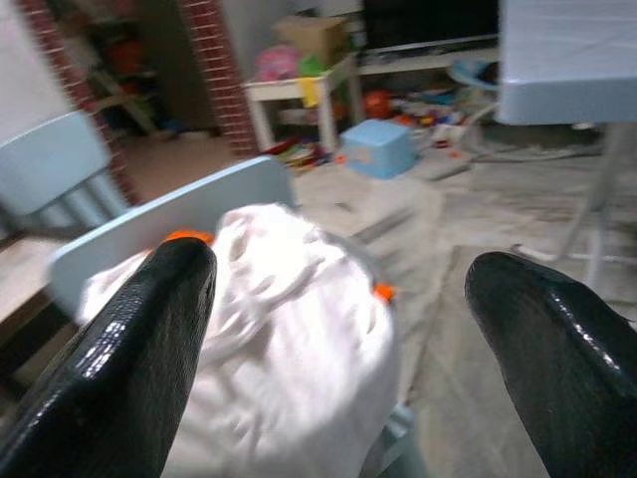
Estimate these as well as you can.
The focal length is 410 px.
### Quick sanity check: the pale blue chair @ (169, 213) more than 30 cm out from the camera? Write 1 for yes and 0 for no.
1

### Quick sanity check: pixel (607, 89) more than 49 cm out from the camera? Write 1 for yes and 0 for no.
0

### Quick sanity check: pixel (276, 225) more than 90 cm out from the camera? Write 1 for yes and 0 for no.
0

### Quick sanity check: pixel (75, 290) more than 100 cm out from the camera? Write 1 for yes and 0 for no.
0

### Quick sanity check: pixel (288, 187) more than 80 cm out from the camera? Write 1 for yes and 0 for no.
0

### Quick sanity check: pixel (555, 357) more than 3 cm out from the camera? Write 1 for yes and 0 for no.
1

